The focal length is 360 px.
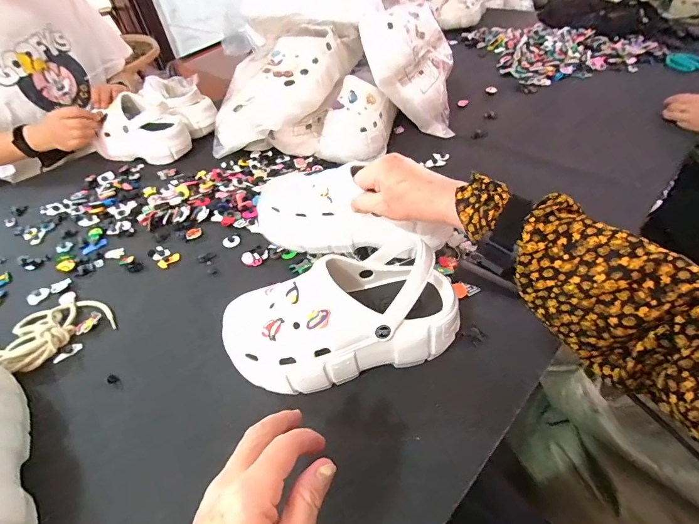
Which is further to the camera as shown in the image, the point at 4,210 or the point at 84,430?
the point at 4,210

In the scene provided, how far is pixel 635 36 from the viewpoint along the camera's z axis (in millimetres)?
1101

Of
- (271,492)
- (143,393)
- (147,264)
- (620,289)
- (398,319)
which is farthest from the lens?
(147,264)

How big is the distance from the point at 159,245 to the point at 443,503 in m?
0.535

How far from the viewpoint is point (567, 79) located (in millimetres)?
953

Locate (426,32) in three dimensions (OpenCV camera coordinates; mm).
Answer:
(152, -450, 713)

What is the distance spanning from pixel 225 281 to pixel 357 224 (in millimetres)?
217

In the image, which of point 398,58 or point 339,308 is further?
point 398,58

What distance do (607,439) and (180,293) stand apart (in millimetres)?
737

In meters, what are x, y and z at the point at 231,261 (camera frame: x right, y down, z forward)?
(-0.178, 0.000, 0.549)

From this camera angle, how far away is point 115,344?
463 mm

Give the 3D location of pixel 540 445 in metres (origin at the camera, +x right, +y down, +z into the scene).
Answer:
(0.373, 0.360, 0.712)

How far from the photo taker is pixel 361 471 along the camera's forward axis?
34.5 centimetres

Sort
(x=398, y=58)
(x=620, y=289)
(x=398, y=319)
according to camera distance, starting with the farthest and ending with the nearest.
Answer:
(x=398, y=58)
(x=398, y=319)
(x=620, y=289)

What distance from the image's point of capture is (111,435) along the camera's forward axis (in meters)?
0.381

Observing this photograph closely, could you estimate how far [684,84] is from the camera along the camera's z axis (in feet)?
3.042

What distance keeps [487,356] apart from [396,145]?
0.516 meters

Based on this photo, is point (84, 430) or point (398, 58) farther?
point (398, 58)

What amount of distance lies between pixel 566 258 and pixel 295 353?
256 millimetres

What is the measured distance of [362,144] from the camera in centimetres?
69.5

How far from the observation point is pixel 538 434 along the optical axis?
72.2cm

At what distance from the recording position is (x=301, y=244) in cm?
48.5

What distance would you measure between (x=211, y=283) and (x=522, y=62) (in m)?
1.015
